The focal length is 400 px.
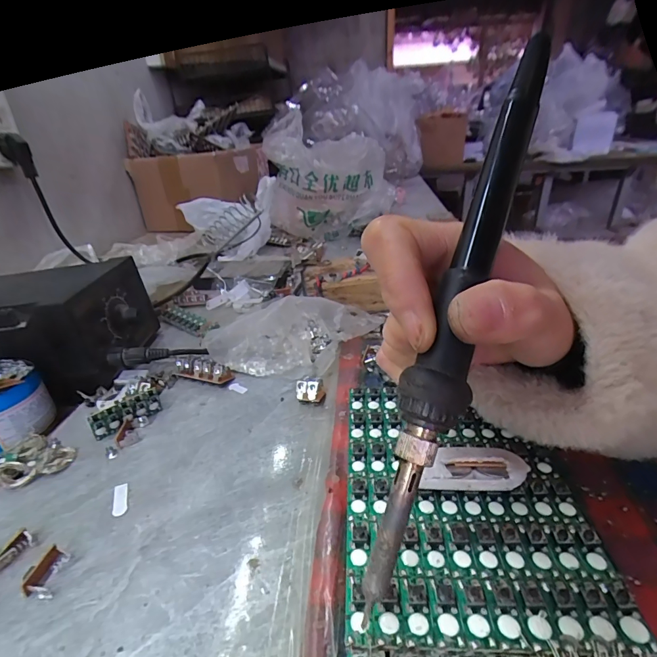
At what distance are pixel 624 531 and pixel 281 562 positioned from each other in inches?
6.75

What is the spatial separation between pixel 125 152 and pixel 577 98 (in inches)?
64.31

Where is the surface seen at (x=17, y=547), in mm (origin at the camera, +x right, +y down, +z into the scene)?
(-159, 112, 205)

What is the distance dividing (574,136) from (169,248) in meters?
1.602

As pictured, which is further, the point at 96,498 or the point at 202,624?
the point at 96,498

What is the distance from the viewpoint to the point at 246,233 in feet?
1.951

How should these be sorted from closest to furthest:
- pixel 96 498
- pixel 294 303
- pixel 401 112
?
pixel 96 498 < pixel 294 303 < pixel 401 112

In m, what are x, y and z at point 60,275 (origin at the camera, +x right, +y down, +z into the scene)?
(-0.229, -0.045, 0.340)

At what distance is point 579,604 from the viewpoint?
132 millimetres

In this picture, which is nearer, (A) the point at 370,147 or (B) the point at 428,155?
(A) the point at 370,147

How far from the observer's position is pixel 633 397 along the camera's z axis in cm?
14.8

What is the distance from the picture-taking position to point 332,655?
0.518ft

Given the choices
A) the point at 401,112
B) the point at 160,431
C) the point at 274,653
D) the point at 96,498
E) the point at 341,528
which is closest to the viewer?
the point at 274,653

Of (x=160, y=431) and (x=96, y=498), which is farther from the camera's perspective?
(x=160, y=431)

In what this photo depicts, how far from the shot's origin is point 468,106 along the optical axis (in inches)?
63.12

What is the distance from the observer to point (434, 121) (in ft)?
4.820

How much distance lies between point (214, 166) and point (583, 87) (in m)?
1.514

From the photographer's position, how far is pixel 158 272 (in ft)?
1.592

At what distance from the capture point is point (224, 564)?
0.650ft

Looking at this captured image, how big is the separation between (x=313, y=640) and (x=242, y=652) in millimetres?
30

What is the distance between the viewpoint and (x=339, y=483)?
22.9 cm

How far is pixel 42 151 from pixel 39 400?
1.717 feet

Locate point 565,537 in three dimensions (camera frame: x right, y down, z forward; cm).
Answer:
(9.1, 8.0, 15.4)
